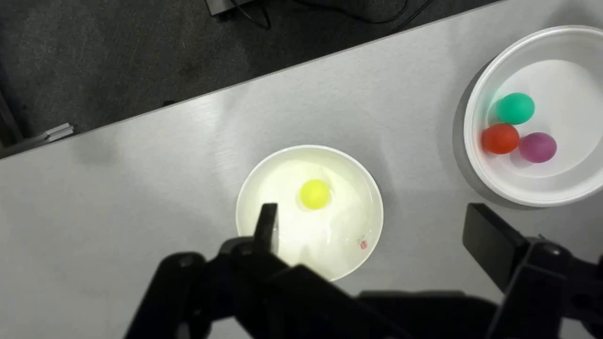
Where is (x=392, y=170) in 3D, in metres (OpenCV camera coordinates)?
(0.123, -0.001, 0.476)

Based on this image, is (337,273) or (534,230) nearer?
(337,273)

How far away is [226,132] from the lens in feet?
1.530

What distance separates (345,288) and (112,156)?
0.384 meters

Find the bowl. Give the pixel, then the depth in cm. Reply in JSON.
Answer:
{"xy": [351, 188], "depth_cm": 45.8}

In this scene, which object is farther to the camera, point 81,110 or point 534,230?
point 81,110

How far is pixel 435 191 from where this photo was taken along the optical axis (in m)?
0.483

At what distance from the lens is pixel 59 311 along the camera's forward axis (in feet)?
1.771

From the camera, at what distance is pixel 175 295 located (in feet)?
0.306

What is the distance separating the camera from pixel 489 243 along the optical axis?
0.138 meters

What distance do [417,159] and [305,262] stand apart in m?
0.207

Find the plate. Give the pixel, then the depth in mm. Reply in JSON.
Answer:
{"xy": [567, 89], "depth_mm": 442}

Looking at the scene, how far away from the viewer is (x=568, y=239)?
49.4 cm

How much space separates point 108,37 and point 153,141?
0.944 meters

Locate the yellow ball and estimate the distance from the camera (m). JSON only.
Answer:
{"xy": [314, 194], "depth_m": 0.445}

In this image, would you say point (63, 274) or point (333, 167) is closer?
point (333, 167)

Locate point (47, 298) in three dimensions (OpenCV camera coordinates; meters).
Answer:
(-0.395, 0.198, 0.535)

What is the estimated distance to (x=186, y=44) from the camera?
1.180m

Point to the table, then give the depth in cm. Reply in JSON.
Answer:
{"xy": [118, 212], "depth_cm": 49.7}

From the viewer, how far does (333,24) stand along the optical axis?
3.760 ft

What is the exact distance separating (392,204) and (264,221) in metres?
0.380
